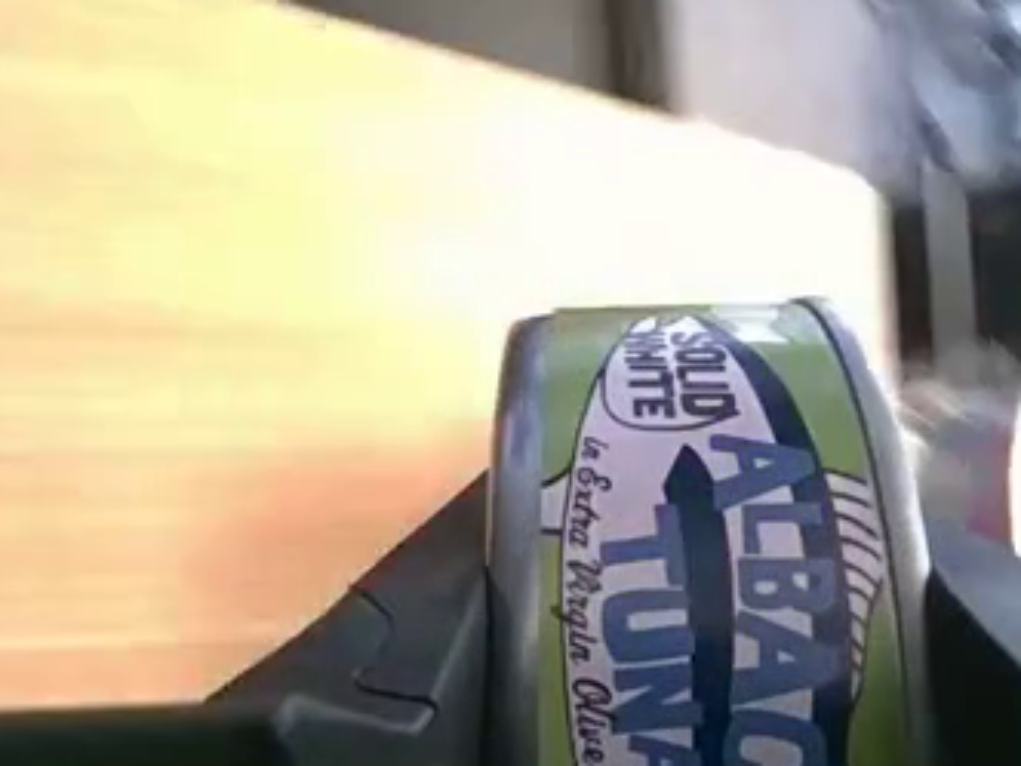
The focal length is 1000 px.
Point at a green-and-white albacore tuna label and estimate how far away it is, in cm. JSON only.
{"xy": [727, 736], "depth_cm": 7.1}
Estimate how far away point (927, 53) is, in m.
3.34
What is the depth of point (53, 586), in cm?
16.4
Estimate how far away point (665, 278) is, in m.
0.31
